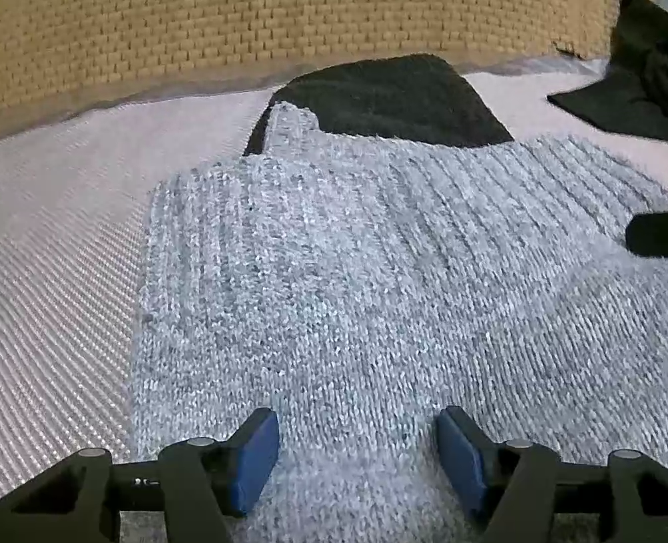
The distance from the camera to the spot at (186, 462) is ten centimetres.
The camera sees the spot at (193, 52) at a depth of fifty-one centimetres.
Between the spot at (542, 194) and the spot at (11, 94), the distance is fifty-three centimetres.
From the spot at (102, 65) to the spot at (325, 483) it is fifty-two centimetres.
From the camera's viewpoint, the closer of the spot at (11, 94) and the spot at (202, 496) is the spot at (202, 496).
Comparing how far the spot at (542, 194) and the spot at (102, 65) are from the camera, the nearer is the spot at (542, 194).
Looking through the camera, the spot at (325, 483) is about thirteen centimetres away.
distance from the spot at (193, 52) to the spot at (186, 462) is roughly fifty-two centimetres
